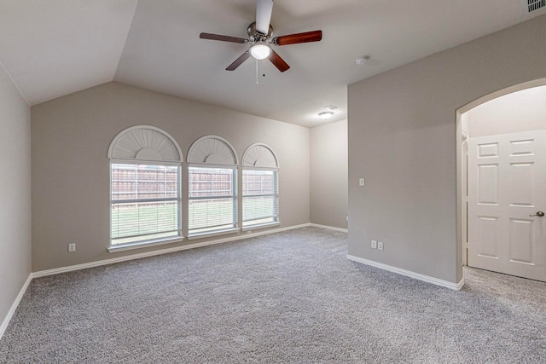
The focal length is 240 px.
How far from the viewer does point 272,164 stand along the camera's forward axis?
6297 millimetres

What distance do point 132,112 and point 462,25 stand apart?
476 cm

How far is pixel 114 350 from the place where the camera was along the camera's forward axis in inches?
75.3

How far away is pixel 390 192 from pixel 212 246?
346cm

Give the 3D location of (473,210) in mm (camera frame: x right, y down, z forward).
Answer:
(3066, 432, 3703)

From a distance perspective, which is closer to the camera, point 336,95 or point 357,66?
point 357,66

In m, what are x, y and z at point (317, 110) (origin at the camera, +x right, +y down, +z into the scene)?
(1.03, -1.64, 5.54)

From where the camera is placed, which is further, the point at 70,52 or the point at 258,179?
the point at 258,179

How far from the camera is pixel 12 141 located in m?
2.56

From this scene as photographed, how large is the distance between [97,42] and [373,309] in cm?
411

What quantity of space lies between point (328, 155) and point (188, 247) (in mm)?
4262

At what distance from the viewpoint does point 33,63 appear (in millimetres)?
2469

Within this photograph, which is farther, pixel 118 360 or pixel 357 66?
pixel 357 66

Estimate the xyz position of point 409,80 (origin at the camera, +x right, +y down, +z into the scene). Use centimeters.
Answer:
(192, -143, 340)

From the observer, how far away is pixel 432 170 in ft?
10.4

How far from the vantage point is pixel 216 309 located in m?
2.54

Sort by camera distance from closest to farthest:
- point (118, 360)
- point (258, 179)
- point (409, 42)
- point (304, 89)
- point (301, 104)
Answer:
1. point (118, 360)
2. point (409, 42)
3. point (304, 89)
4. point (301, 104)
5. point (258, 179)

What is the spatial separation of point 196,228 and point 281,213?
7.84ft

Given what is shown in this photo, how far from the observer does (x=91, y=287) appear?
3.03 m

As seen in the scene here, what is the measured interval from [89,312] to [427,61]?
4975 millimetres

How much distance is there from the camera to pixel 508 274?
11.1ft

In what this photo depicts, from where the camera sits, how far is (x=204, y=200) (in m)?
5.07

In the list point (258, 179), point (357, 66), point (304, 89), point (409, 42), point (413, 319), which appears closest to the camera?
point (413, 319)
